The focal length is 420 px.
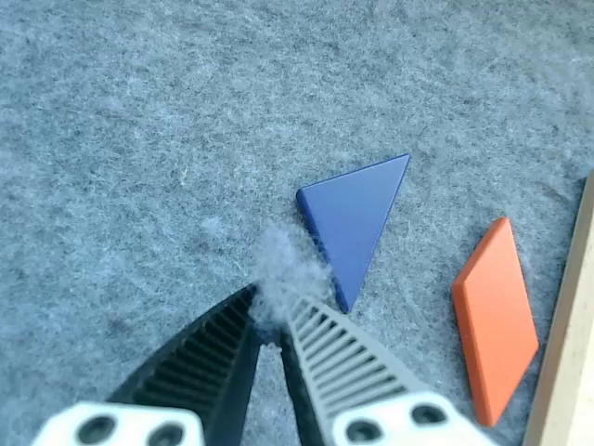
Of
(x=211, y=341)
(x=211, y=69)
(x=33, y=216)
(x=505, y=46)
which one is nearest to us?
(x=211, y=341)

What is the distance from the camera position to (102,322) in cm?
13.4

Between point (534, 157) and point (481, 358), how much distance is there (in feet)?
0.280

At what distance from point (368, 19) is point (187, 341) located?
0.485 ft

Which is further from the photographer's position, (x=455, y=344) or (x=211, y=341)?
(x=455, y=344)

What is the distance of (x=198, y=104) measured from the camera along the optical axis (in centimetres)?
15.6

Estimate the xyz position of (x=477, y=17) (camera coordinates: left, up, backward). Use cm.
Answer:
(-7.9, 9.1, -18.4)

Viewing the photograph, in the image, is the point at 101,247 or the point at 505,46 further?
the point at 505,46

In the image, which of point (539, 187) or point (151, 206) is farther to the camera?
point (539, 187)

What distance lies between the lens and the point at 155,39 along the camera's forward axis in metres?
0.161

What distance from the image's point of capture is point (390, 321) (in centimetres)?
14.7

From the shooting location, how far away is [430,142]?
16.6 centimetres

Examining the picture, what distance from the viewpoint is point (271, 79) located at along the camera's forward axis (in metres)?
0.163

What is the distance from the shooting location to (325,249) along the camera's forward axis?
0.465ft

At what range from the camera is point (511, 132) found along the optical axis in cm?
17.3

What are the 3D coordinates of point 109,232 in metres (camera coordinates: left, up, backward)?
(0.063, -0.003, -0.141)

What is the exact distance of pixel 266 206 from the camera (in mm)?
150

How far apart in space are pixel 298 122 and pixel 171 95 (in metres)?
0.048

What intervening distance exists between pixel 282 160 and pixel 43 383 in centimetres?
10.6

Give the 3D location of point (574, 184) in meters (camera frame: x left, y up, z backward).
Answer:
(-0.112, 0.016, -0.171)

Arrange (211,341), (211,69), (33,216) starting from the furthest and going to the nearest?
(211,69), (33,216), (211,341)

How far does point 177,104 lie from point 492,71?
0.131 metres

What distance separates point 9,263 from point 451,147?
0.534 feet
